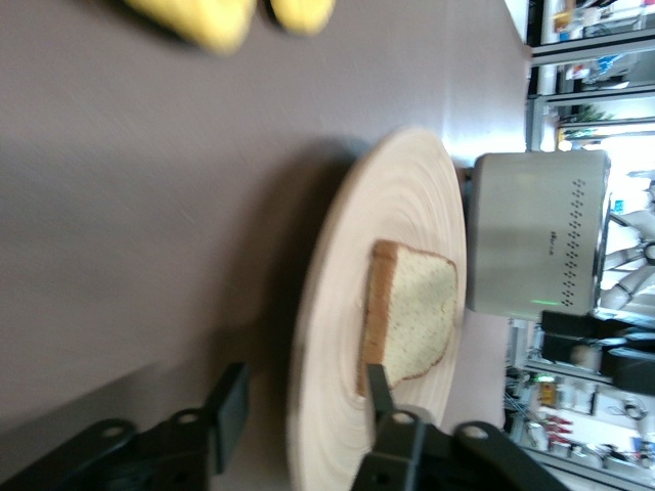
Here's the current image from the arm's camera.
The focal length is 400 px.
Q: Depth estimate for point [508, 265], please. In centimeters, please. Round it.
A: 55
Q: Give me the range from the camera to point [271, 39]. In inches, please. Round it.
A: 8
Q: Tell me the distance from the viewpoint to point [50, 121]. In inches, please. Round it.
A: 5
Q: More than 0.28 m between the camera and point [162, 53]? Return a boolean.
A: False
